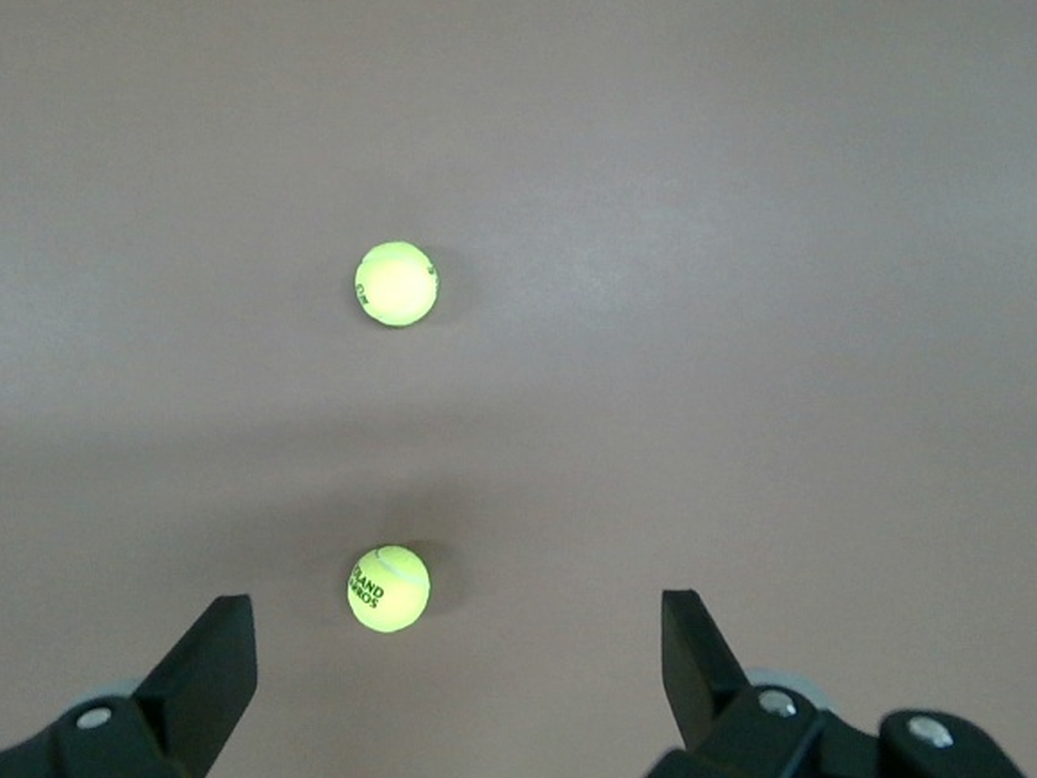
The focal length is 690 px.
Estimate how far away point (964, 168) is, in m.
0.600
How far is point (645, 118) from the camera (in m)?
0.594
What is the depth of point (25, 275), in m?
0.591
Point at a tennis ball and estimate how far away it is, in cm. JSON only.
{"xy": [389, 577], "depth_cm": 55.2}
